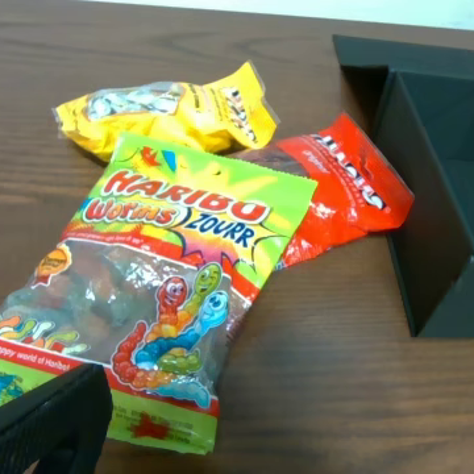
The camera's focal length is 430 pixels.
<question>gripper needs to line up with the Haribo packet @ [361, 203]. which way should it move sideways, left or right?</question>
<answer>right</answer>
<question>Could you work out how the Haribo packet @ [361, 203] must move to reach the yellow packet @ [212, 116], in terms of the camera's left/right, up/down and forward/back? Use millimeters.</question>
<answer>105 to the left, 66 up and 27 forward</answer>
